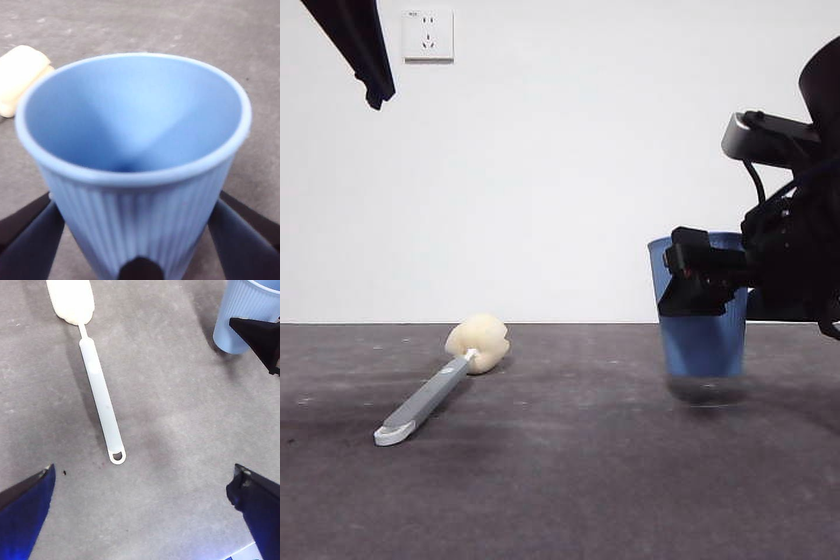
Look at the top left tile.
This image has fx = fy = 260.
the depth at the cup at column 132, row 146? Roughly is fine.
Around 138 millimeters

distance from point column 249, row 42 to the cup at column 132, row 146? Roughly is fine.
Around 315 millimeters

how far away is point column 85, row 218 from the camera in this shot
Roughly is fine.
Around 75 millimeters

